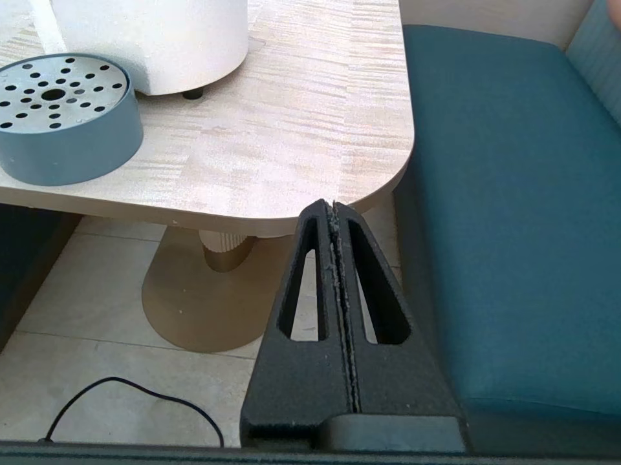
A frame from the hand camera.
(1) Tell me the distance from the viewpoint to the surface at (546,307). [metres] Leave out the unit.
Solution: 0.660
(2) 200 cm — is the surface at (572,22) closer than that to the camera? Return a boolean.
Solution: true
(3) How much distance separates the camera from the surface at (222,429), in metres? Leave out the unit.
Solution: 0.874
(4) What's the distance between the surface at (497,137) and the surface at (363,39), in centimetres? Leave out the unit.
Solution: 53.8
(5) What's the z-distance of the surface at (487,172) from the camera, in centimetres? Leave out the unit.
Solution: 86.6
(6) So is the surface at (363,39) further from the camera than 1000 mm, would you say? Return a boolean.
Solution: false
